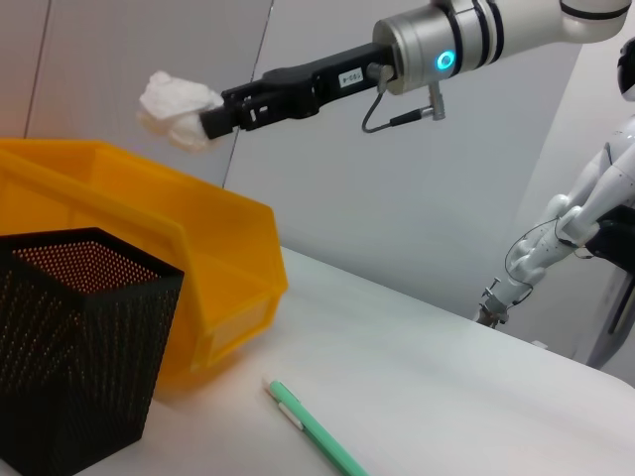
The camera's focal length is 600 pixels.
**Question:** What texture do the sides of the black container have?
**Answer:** a fine mesh with small holes

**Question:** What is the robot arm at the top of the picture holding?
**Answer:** something white and crumpled, like a tissue

**Question:** Need the closer of the spot at 629,365 and the yellow trash can at 198,238 to the camera.
**Answer:** the yellow trash can at 198,238

**Question:** dist the spot at 585,356 to the yellow trash can at 198,238?
**Answer:** 1.90 m

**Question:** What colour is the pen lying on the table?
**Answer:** The pen is mostly green.

